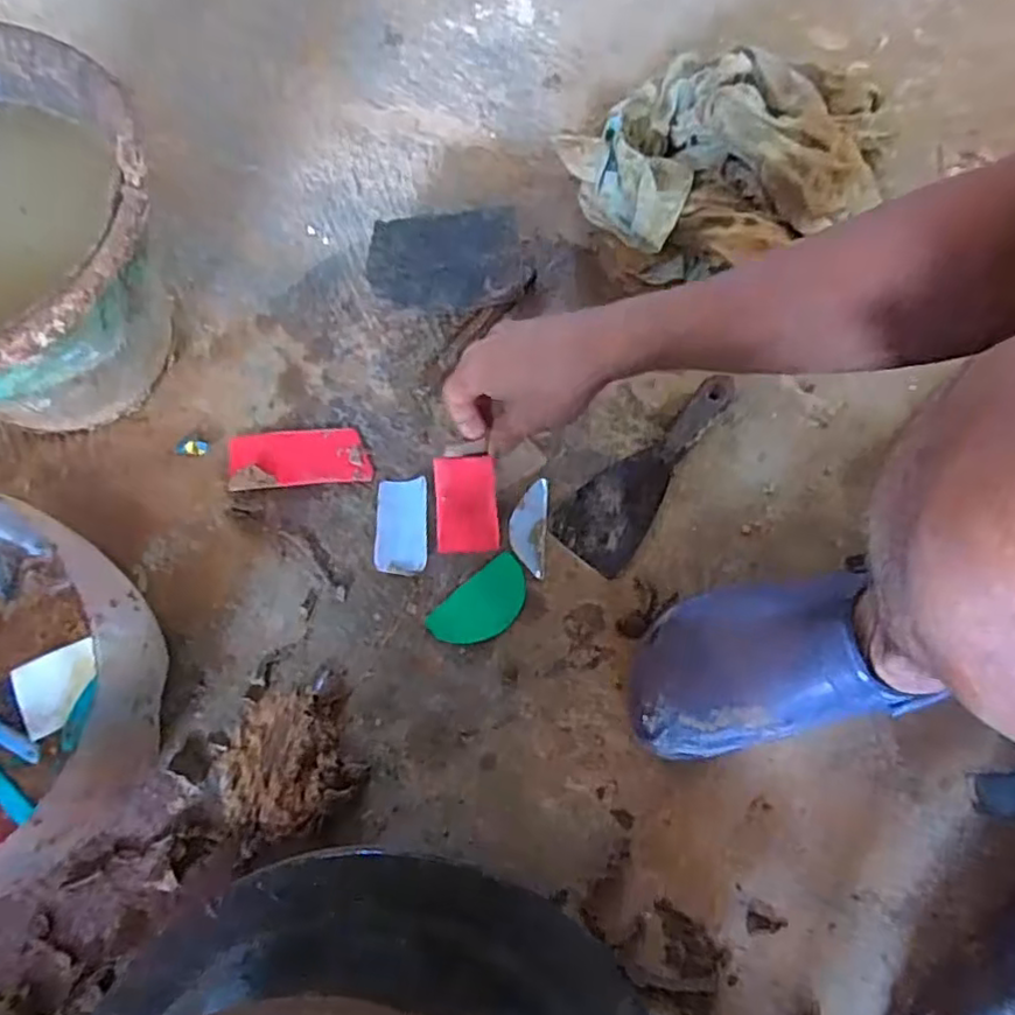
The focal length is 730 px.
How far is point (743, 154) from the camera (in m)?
0.541
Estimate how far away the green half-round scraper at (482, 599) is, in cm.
54.9
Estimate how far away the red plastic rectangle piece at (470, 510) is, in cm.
55.3
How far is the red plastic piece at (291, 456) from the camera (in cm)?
57.5
